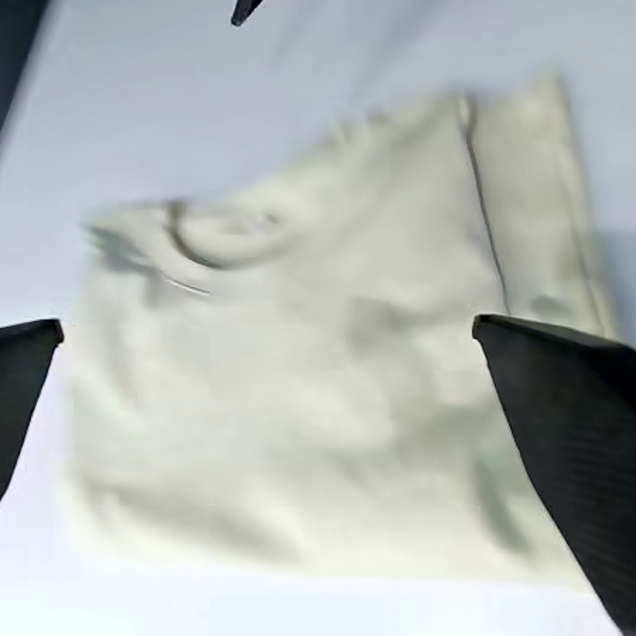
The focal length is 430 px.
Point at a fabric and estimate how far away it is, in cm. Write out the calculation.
Pixel: (286, 407)
Edge pixels: (330, 571), (353, 123)
Size in pixels = √((353 - 330)² + (571 - 123)²) = 449 px
Actual size ≈ 27.4 cm
Distance = focal length · actual size / size in pixels = 430 · 27.4 / 449 = 26.2 cm
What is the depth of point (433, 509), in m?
0.184
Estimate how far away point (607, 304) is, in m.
0.187
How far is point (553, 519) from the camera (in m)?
0.072
